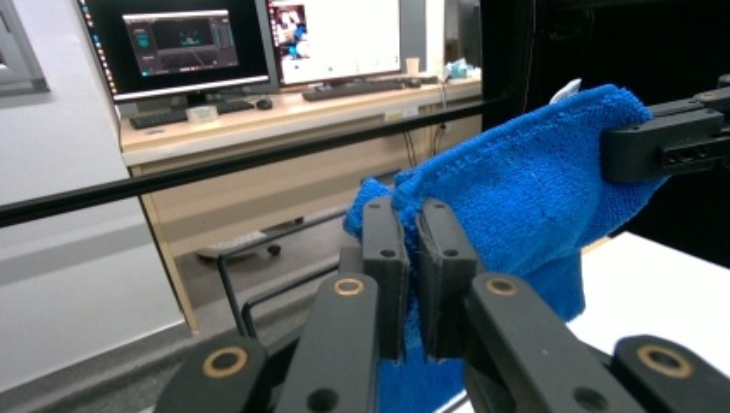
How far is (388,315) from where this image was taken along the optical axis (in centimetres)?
7.8

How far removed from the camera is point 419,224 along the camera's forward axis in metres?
0.097

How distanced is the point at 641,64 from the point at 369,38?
1.056m

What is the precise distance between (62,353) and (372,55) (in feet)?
5.354

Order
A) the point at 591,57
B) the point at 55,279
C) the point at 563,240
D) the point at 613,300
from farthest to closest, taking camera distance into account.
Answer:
the point at 591,57 → the point at 55,279 → the point at 613,300 → the point at 563,240

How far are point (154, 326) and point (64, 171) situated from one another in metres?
0.584

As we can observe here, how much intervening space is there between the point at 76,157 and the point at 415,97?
1.176 m

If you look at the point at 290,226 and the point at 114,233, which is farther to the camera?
the point at 290,226

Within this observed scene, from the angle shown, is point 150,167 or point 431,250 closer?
point 431,250

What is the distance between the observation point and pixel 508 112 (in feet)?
4.768

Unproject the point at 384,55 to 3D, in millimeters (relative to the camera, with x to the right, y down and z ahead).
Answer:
(101, -714, 1770)

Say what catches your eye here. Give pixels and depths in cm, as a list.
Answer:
- wooden desk (284, 110): 138.0 cm
- blue microfiber cloth (524, 198): 14.9 cm

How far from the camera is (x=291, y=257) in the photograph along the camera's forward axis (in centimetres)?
178.1

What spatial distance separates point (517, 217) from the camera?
0.148 meters

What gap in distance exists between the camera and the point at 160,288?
124.5cm

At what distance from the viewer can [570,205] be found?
0.501ft

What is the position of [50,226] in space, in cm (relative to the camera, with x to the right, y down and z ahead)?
(-86.6, 5.7, 102.3)

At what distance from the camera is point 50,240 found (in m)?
1.034
